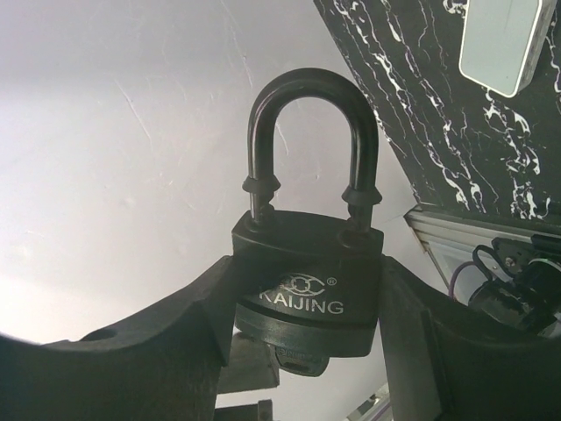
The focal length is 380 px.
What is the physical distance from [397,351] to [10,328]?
2.208 feet

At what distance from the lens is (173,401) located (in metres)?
0.075

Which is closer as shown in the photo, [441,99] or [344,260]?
[344,260]

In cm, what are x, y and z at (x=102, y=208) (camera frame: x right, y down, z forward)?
(-27.3, -0.3, 61.1)

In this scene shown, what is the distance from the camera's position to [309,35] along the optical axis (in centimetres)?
66.0

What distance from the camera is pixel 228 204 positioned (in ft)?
2.172

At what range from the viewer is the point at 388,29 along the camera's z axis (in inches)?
18.89

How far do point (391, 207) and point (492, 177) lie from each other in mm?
287

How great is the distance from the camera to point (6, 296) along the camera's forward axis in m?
0.592

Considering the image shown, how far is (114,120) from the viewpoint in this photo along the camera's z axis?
601 mm

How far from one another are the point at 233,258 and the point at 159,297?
0.557 meters

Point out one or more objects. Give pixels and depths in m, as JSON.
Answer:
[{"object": "black padlock", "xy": [310, 263], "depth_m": 0.129}]

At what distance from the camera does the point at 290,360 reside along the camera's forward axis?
0.156 metres

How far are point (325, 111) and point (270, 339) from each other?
1.959 ft

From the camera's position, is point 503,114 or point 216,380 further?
point 503,114

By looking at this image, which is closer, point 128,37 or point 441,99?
point 441,99

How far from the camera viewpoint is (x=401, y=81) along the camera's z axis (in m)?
0.521

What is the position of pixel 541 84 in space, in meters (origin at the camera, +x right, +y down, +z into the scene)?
(0.248, -0.120, 0.339)
